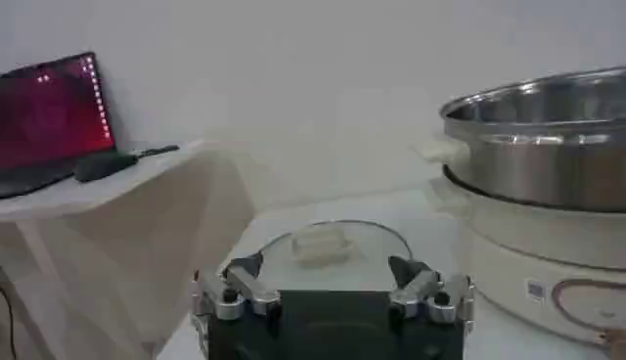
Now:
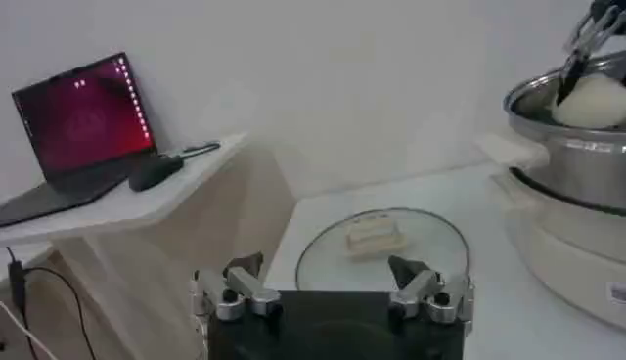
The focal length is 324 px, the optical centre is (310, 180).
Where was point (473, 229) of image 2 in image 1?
[419, 240]
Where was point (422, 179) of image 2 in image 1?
[378, 195]
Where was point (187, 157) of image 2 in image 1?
[142, 156]
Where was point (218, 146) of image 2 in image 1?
[176, 148]
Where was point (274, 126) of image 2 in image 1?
[237, 135]
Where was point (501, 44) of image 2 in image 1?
[452, 70]
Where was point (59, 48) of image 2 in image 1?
[25, 42]
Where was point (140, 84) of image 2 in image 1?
[106, 84]
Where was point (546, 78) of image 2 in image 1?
[481, 96]
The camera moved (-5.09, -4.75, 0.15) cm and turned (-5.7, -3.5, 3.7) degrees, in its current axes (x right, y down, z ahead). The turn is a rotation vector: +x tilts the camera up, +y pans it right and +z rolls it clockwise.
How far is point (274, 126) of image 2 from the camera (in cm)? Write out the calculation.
Same point in image 1: (237, 135)
Lens distortion: small
With the camera's turn undone = (237, 135) rotated by (5.7, 3.5, -3.7) degrees = (253, 107)
Parallax in x = 253 − 274 = -21 px
Pixels from centre = 253 − 310 = -57 px
Depth = (focal length × move right − pixels from centre × move ahead) / parallax = (324 × (-5.09) − (-57) × 0.15) / (-21) = (-1649.16 − (-8.55)) / (-21) = -1640.61 / (-21) = 78.1 cm
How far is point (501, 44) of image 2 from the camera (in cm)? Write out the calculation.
Same point in image 1: (452, 70)
Lens distortion: small
With the camera's turn undone = (452, 70) rotated by (5.7, 3.5, -3.7) degrees = (474, 18)
Parallax in x = 474 − 501 = -27 px
Pixels from centre = 474 − 310 = 164 px
Depth = (focal length × move right − pixels from centre × move ahead) / parallax = (324 × (-5.09) − 164 × 0.15) / (-27) = (-1649.16 − 24.6) / (-27) = -1673.76 / (-27) = 62.0 cm
